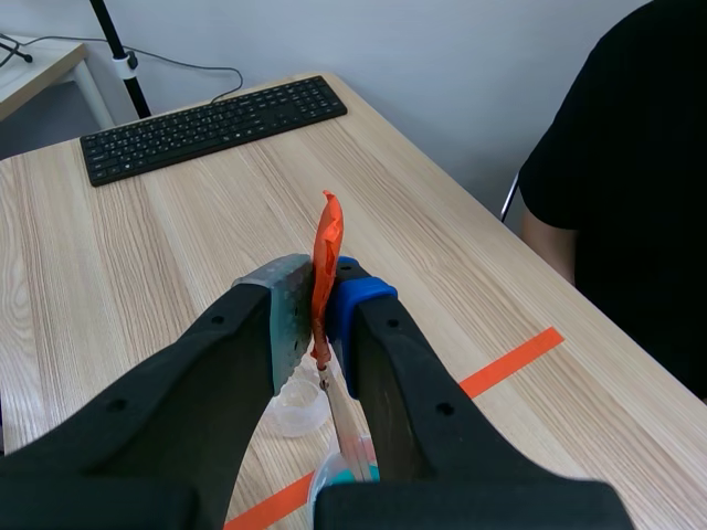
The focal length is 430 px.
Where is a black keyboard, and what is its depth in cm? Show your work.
Position in the image: (118, 154)
Opposite edges: (85, 163), (335, 94)
Apparent span = sqrt((335 - 85)^2 + (163 - 94)^2) = 259 px
True span: about 41.8 cm
Depth = focal length * true span / apparent span = 430 * 41.8 / 259 = 69.4 cm
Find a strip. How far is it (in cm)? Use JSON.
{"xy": [288, 499], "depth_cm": 37.5}
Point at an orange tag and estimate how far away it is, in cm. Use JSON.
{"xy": [329, 232], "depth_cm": 11.0}
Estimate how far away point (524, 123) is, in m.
0.860
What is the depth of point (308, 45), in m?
0.818
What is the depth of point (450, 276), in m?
0.530
